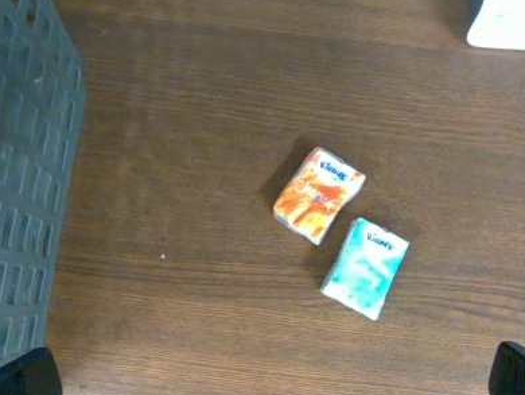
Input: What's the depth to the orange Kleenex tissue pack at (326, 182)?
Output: ~399 mm
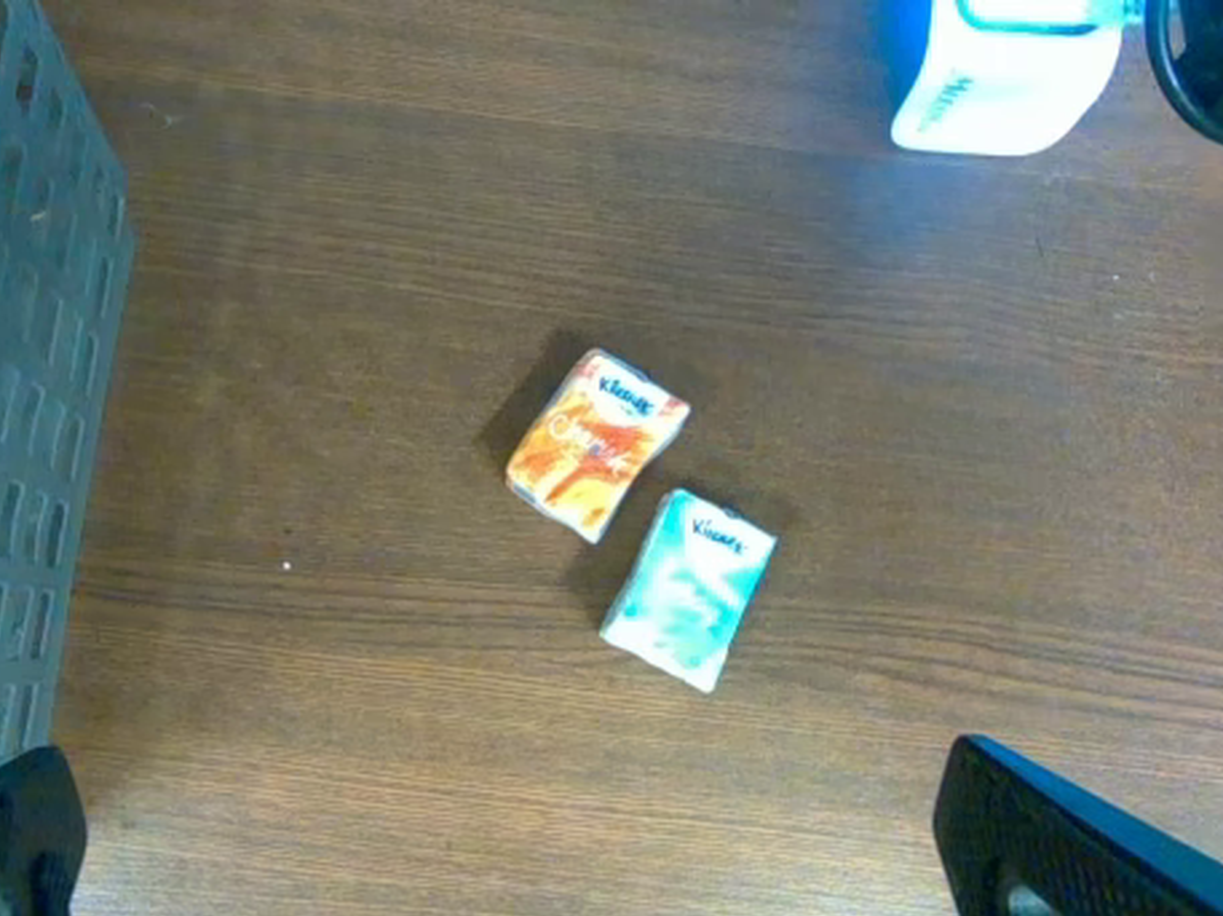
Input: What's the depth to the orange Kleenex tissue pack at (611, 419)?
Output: ~399 mm
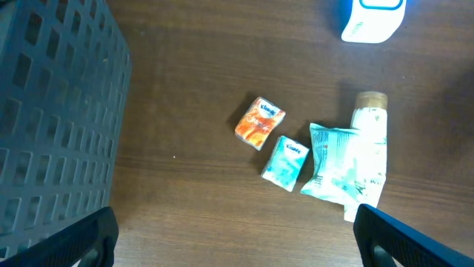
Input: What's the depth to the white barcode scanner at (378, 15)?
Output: ~400 mm
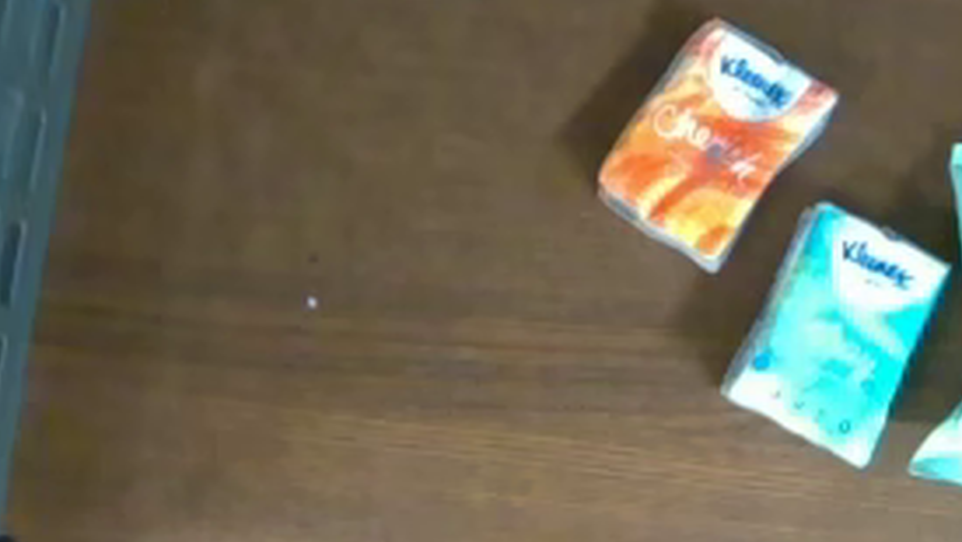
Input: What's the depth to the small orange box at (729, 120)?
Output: ~396 mm
